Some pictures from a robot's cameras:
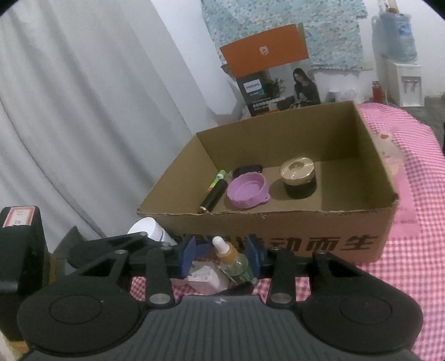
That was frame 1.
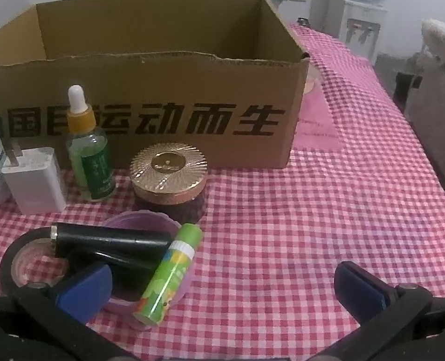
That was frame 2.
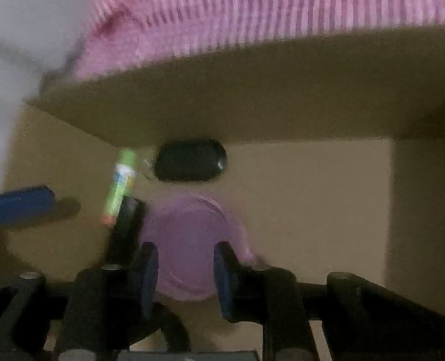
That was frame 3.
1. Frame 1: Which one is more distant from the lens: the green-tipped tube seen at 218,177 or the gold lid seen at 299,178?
green-tipped tube
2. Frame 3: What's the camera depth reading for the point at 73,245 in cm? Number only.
26.9
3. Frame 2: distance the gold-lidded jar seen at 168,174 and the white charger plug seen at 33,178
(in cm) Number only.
10.3
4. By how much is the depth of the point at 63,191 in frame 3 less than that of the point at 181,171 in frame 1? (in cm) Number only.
9.3
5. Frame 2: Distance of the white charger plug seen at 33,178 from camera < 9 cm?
No
